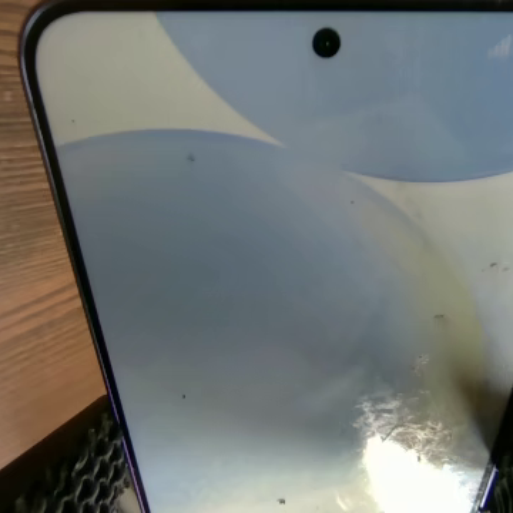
**Question:** the 3d offset from hand to the phone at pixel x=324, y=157 in hand frame
Round it.
**Answer:** 0 in to the right, 2 in up, 0 in back

